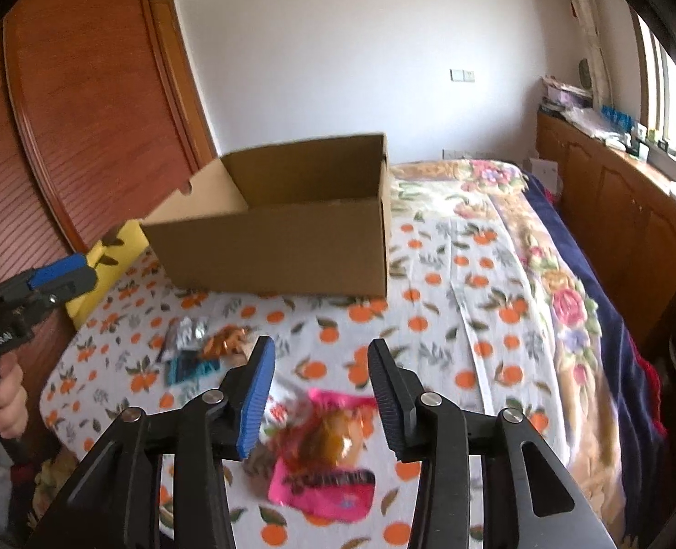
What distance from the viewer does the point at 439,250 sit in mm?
359

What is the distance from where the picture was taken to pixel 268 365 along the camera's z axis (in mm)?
104

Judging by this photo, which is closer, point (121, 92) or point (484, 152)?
point (121, 92)

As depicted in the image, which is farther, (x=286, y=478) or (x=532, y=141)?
(x=532, y=141)

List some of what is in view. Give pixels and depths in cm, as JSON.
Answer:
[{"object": "pink packet", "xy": [324, 463], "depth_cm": 17.0}]

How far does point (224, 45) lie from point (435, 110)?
5.246 ft

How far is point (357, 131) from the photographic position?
5.990ft

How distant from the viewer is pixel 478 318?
270 mm

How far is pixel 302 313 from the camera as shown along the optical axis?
0.31m

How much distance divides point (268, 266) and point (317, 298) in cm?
6.8

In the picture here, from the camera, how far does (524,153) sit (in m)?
1.63

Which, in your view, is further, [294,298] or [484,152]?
[484,152]

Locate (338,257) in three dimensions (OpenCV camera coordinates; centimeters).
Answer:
(0.1, -1.7, 27.9)

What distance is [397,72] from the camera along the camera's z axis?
148.3 centimetres

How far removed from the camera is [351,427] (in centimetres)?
18.8

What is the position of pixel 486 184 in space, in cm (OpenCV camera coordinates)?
(62.4, -37.1, 101.5)

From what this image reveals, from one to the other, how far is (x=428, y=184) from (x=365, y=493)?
1.12 meters

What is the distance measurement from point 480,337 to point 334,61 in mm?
1935
